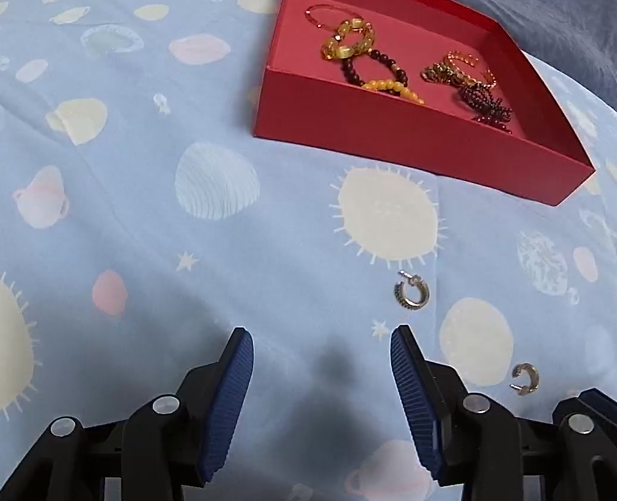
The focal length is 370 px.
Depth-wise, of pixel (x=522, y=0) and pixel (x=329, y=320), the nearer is pixel (x=329, y=320).
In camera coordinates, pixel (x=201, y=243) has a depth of 164mm.
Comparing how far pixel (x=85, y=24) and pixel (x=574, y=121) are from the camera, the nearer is pixel (x=85, y=24).
